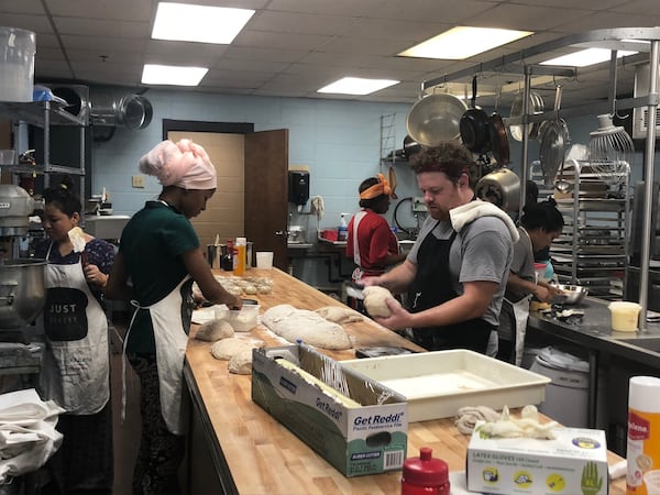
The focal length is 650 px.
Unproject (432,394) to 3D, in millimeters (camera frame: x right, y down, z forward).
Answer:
(245, 350, 1549)

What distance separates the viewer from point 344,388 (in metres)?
1.50

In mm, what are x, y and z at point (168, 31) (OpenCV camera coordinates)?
(-1193, -1600, 4805)

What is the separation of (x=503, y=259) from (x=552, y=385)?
3.32 feet

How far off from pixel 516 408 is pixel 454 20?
3.37 meters

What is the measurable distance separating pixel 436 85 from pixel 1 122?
3611mm

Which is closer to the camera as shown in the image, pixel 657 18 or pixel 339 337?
pixel 339 337

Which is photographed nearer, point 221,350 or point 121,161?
point 221,350

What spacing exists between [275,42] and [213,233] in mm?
3501

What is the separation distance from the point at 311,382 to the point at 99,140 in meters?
6.57

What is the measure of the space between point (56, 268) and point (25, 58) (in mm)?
915

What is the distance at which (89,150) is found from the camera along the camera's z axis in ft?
23.2

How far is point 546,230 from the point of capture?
138 inches

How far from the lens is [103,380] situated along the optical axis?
9.43 feet

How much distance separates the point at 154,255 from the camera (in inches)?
86.8

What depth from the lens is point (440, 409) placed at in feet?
5.10

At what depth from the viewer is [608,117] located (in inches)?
160

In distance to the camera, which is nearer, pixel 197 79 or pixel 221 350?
pixel 221 350

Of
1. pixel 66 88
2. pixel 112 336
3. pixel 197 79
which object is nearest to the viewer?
pixel 112 336

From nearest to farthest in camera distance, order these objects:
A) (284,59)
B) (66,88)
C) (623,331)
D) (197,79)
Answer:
(623,331) → (66,88) → (284,59) → (197,79)

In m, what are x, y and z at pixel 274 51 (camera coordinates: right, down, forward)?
(-0.46, -1.62, 5.35)

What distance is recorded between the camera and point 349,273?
8195 mm

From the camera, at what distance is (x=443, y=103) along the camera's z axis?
183 inches
